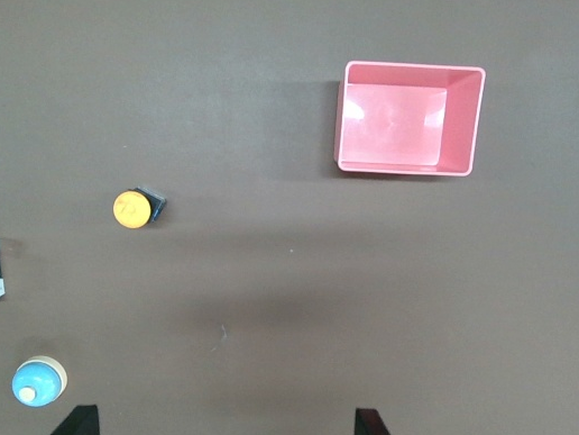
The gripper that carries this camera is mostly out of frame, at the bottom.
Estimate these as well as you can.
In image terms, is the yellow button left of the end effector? Yes
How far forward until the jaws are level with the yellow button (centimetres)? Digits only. 30.5
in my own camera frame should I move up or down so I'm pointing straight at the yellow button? up
